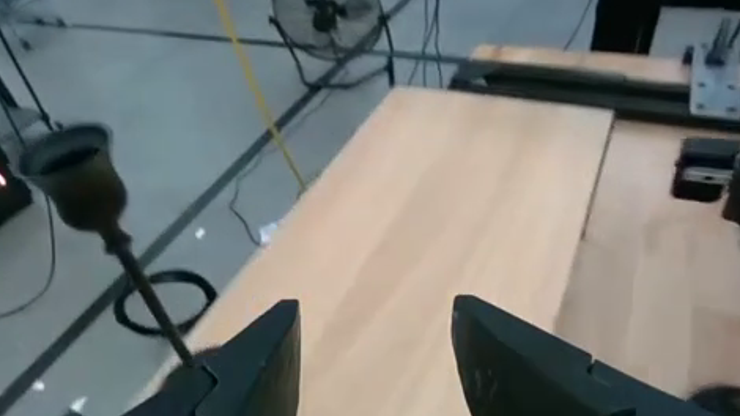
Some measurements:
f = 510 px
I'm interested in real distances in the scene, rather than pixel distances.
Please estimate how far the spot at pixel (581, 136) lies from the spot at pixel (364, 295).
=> roughly 0.23 metres
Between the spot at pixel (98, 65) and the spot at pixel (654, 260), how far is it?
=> Best guess: 3.46 metres.
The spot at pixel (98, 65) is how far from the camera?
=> Roughly 3.15 metres.
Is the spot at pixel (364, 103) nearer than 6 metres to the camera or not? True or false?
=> True
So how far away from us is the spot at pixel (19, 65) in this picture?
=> Its depth is about 3.26 metres.
